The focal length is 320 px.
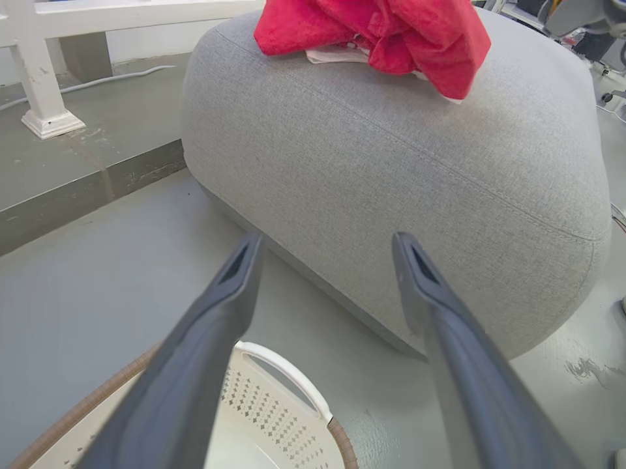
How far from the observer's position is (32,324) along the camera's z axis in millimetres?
404

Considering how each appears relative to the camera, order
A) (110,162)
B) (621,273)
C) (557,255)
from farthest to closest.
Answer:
(621,273)
(110,162)
(557,255)

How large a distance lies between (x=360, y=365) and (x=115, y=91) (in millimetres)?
719

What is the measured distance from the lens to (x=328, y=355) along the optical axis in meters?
0.48

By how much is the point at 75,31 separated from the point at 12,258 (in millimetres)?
357

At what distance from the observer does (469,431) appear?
0.06 m

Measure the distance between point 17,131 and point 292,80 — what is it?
19.90 inches

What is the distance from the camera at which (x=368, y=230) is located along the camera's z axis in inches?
13.40

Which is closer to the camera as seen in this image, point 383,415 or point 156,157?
point 383,415

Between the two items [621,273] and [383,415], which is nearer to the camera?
[383,415]

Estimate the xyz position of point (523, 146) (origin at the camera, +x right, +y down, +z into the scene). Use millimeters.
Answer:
(210, -88, 307)

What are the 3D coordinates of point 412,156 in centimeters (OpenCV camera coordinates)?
(9.5, -7.5, 30.1)

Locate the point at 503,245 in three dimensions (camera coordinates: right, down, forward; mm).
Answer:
(173, 10, 285)

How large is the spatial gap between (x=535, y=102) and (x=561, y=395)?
0.49 m

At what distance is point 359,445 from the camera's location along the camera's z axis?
16.09 inches

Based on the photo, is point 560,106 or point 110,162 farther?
point 110,162

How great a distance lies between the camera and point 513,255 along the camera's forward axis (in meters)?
0.28

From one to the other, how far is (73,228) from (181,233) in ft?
0.54

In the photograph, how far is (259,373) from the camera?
0.31 meters

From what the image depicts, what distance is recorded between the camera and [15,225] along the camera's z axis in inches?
17.33

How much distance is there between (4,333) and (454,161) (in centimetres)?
56.2

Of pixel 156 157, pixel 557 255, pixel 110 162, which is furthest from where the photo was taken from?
pixel 156 157

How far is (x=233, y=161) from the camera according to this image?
1.338 ft
